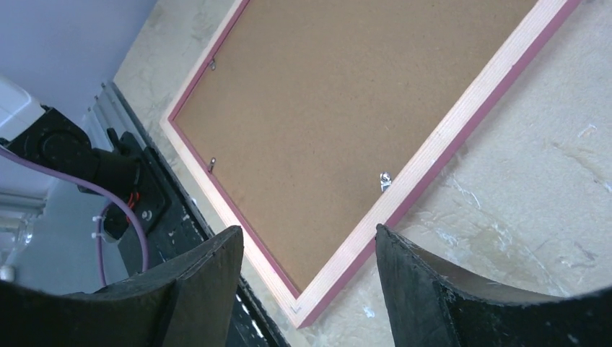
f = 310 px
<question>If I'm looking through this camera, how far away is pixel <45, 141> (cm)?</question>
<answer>Approximately 34.2 cm.</answer>
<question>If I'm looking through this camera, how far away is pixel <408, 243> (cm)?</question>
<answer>Approximately 11.3 cm.</answer>
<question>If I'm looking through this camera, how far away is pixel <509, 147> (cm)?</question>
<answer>Approximately 20.5 cm.</answer>
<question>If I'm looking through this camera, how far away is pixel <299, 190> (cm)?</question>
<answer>Approximately 27.7 cm.</answer>
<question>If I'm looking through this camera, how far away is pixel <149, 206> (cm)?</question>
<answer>Approximately 41.4 cm.</answer>
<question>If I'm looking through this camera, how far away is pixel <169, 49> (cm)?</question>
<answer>Approximately 50.5 cm.</answer>
